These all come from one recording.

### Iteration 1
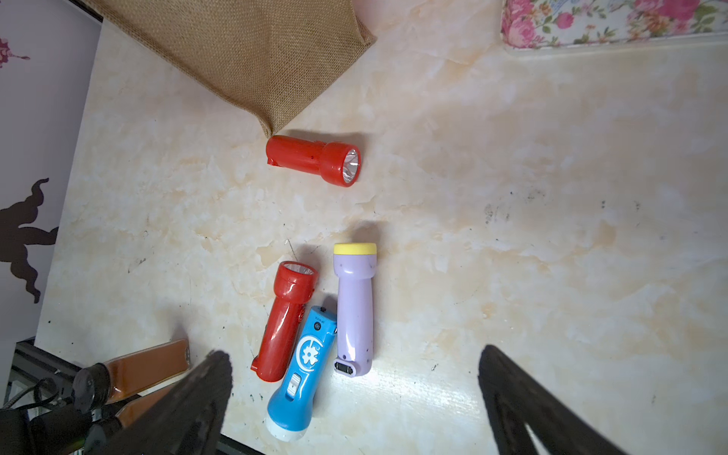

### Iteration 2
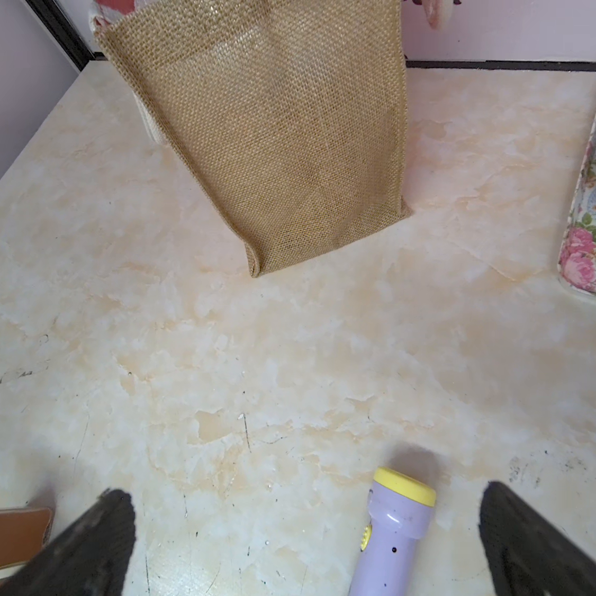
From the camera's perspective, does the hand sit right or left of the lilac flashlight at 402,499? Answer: left
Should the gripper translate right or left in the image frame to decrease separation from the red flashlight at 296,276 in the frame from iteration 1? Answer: left
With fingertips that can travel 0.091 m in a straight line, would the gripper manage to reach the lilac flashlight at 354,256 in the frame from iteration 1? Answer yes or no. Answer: no
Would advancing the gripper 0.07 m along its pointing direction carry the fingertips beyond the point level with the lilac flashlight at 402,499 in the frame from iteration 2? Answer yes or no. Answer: no
